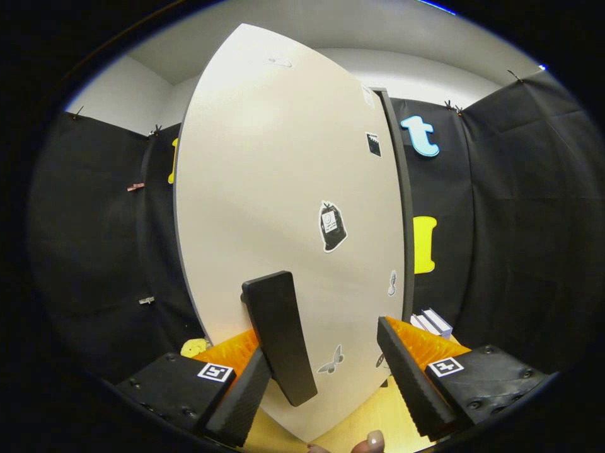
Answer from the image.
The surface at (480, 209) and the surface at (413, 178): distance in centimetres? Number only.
43.8

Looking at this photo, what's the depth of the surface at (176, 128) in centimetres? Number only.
89.2

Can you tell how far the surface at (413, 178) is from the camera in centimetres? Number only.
85.6

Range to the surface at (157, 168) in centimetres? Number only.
89.5

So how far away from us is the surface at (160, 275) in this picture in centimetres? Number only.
87.0

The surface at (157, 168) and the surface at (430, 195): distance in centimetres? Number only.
143.5

